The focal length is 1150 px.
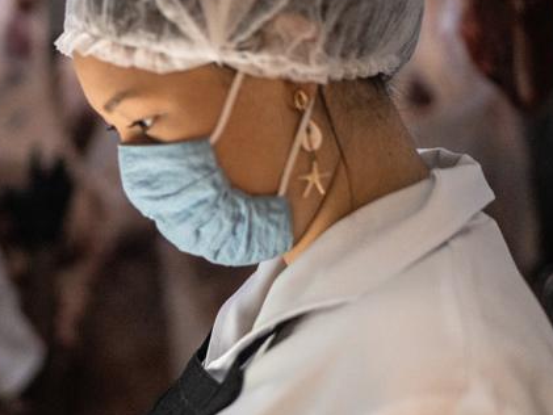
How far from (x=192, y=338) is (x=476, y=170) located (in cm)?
170

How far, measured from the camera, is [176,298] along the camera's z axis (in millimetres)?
2784

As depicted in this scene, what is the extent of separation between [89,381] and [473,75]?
47.3 inches

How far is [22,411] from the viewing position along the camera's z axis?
290cm

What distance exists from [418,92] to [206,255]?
1562 mm

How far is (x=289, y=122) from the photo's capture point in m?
1.09

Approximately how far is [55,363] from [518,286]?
1991 millimetres

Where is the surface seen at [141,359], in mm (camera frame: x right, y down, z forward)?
(-337, 379, 2843)

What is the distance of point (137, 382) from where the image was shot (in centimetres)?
285

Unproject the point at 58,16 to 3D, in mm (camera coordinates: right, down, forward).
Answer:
(-613, -539, 3202)

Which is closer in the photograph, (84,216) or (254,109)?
(254,109)

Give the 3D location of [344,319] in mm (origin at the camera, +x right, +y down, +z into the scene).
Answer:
(59, 99, 1017)

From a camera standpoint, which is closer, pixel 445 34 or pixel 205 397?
pixel 205 397

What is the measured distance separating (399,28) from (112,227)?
182 centimetres

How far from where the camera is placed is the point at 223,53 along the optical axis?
1.06 m

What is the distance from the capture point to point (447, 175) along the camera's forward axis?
1.12 m

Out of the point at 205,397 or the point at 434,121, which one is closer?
the point at 205,397

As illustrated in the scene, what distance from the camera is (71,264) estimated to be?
9.44ft

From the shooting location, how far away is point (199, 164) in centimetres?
107

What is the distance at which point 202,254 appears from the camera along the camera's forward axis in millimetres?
1177

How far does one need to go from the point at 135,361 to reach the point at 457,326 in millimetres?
1958
